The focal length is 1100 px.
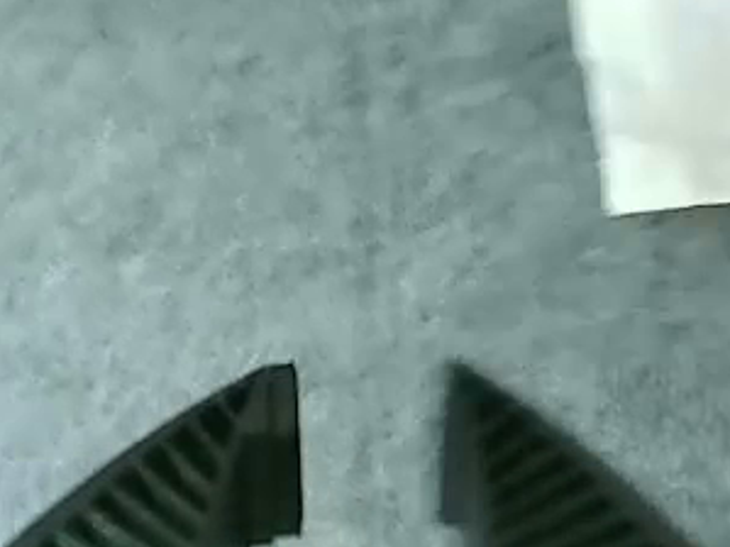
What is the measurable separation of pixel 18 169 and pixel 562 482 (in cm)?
21.0

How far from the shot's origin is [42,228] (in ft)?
0.93

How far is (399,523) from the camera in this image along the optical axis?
263 mm

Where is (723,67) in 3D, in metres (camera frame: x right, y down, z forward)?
(0.075, -0.043, 0.230)

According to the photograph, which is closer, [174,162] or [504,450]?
[504,450]

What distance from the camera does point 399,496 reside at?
263 millimetres

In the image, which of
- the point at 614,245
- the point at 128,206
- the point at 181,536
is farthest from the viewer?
the point at 128,206

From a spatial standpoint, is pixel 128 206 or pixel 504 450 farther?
pixel 128 206

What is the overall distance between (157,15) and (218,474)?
185 mm

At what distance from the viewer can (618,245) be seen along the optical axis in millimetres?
249

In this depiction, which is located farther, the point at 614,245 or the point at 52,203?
the point at 52,203

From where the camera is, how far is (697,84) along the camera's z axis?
23.1 centimetres

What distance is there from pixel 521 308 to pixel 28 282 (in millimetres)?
126

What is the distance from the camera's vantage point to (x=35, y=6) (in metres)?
0.28

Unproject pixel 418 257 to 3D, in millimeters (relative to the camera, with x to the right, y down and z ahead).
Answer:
(13, -4, 259)

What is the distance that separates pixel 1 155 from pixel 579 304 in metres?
0.15

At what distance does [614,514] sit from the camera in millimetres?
105

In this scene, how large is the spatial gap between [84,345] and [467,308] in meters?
0.10

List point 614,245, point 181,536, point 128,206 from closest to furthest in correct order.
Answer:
1. point 181,536
2. point 614,245
3. point 128,206

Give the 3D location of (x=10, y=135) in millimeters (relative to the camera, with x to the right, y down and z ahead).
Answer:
(-92, -36, 284)

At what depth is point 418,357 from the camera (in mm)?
260

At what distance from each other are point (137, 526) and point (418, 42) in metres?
0.17

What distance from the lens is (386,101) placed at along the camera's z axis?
260 mm
